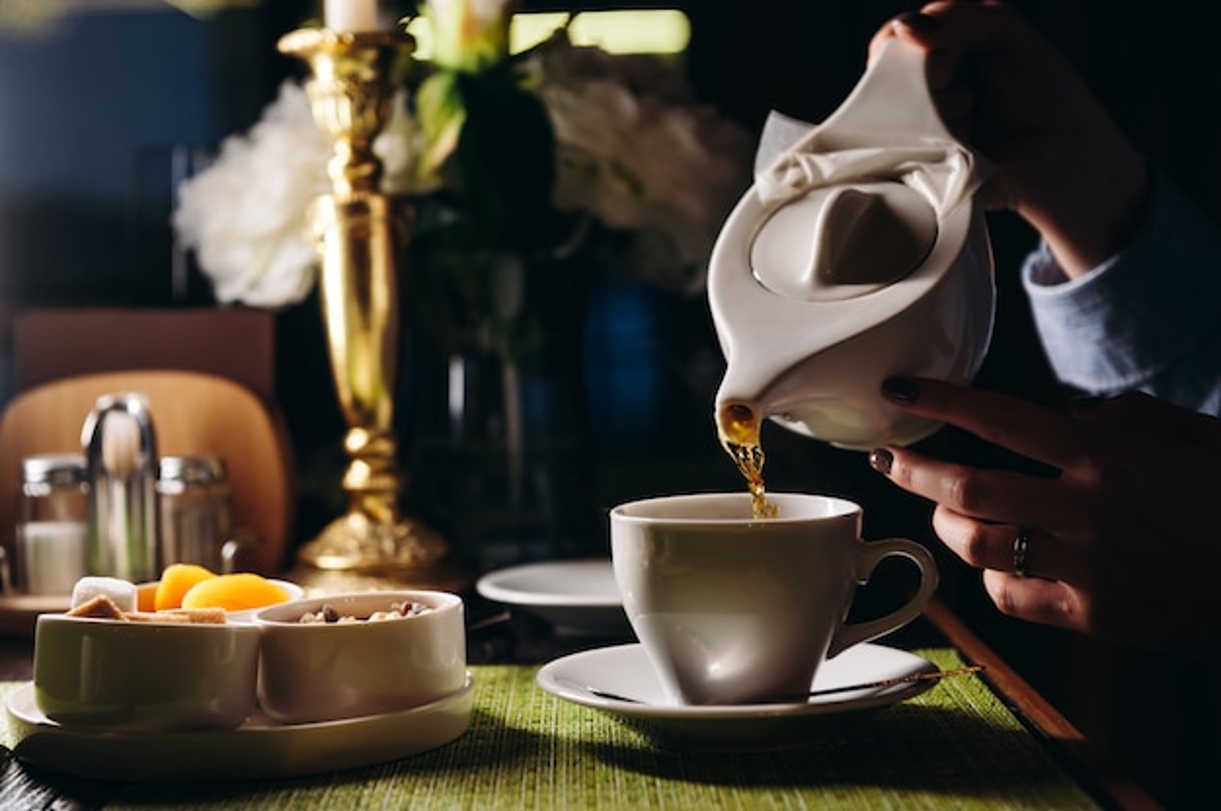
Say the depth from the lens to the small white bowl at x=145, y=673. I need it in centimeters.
Estimated at 80.6 cm.
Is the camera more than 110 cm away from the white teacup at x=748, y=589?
no
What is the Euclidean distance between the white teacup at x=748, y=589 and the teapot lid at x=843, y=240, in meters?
Best guess: 0.148 m.
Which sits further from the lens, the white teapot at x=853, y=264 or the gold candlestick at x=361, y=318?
The gold candlestick sits farther back.
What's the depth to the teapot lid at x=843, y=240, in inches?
34.8 in, roughly.
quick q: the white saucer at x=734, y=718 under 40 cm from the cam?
no
